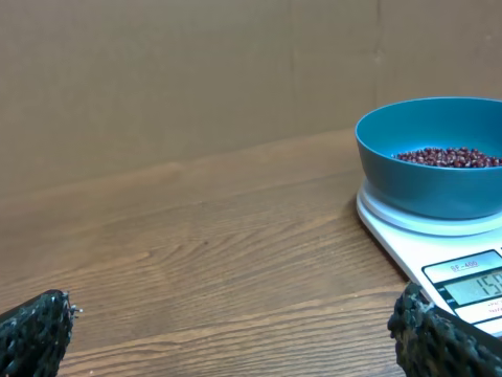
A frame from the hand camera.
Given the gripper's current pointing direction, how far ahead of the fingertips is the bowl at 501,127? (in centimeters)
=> 27.0cm.
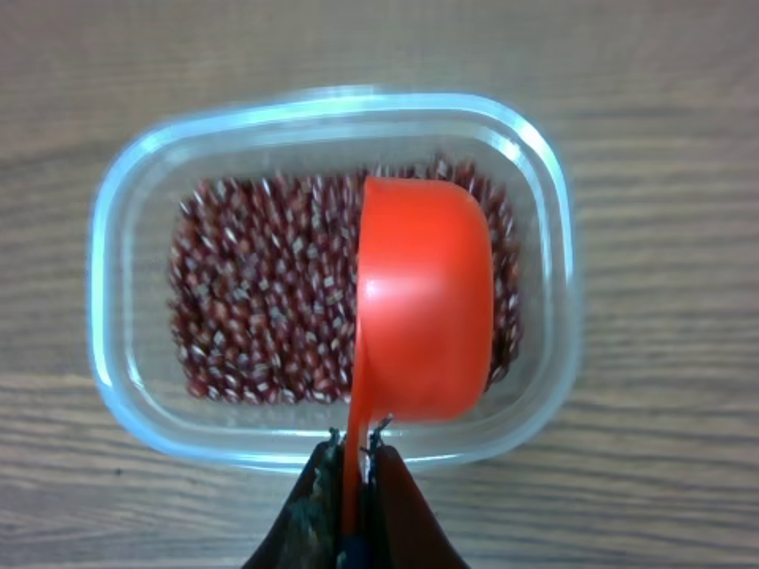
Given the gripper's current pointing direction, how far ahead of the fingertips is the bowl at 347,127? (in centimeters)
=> 10.4cm.
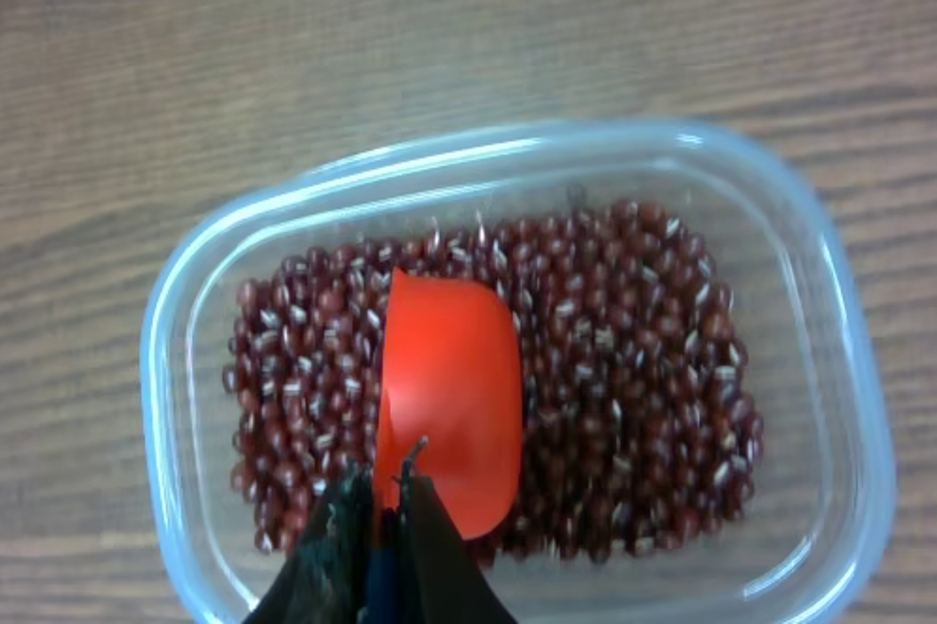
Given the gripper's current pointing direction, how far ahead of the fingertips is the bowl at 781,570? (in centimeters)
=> 6.0cm.
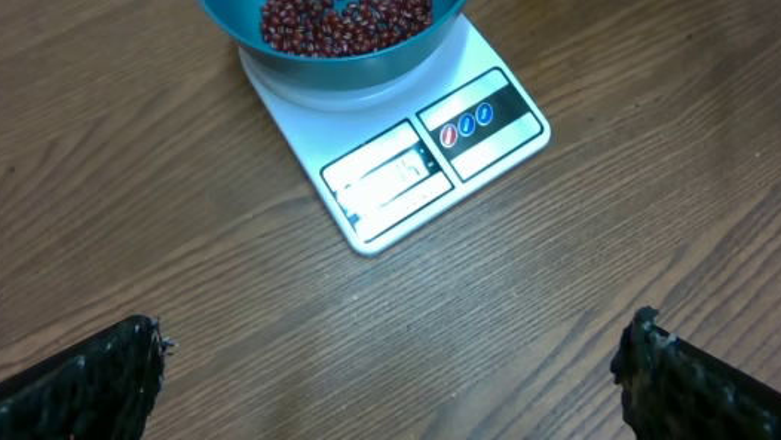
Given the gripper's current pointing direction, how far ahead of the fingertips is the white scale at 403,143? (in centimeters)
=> 21.8cm.
